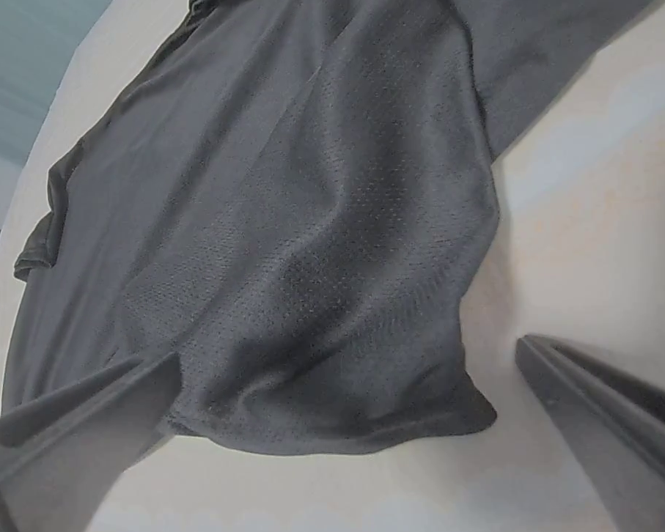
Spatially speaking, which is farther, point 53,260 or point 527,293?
point 53,260

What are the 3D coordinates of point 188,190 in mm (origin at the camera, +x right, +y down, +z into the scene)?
(-80, -40, 201)

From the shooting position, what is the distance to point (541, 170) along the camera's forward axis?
9.5 cm

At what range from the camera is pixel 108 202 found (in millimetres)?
283

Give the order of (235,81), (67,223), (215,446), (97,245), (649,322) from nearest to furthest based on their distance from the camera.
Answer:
(649,322) < (215,446) < (235,81) < (97,245) < (67,223)

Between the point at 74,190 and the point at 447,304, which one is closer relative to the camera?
the point at 447,304

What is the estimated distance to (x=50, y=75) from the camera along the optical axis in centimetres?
148.2

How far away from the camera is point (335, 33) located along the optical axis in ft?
0.506

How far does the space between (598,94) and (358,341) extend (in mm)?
100

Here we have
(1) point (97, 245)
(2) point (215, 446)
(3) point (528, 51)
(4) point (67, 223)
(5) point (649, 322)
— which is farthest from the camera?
(4) point (67, 223)

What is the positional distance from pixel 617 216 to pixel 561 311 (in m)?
0.027

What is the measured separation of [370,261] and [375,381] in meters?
0.034

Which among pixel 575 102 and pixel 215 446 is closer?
pixel 575 102

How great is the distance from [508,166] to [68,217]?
415 millimetres

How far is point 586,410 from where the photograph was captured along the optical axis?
6.7cm

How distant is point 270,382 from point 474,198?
8.5 centimetres

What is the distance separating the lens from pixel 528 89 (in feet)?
0.317

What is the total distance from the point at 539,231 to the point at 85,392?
11.3cm

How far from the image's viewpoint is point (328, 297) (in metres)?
0.114

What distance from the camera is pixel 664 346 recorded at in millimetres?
70

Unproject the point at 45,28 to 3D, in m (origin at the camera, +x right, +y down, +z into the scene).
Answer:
(-1.348, -0.992, 1.247)

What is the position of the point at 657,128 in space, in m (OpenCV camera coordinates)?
(0.086, -0.030, 0.076)

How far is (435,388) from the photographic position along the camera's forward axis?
0.101 m
